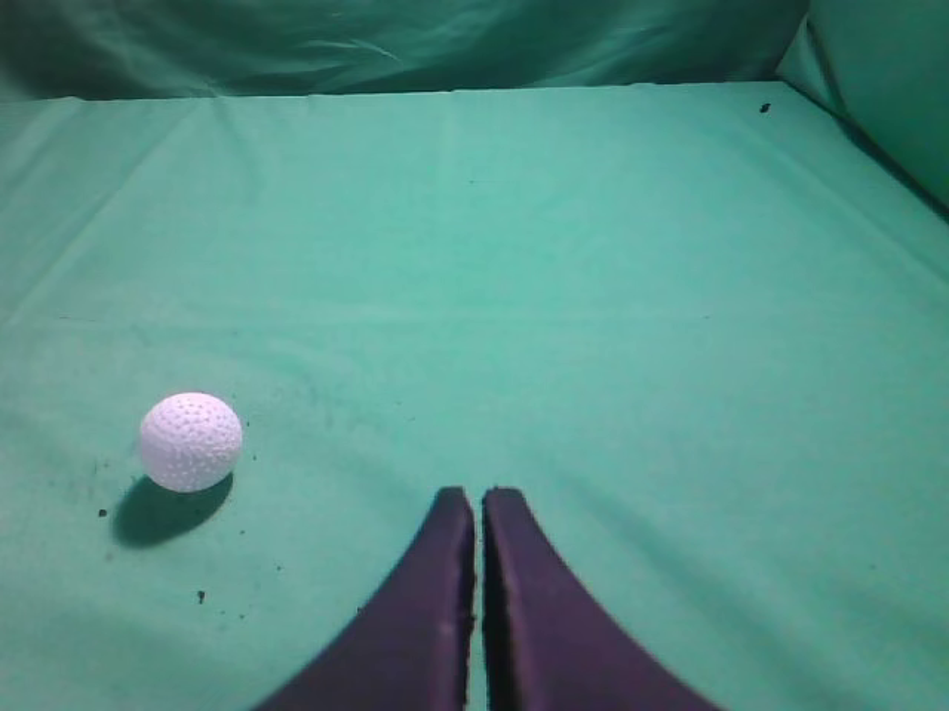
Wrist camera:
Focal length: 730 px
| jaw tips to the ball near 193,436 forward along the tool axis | 13 cm |
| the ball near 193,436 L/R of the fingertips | left |
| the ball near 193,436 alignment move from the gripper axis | left by 10 cm and down by 7 cm |
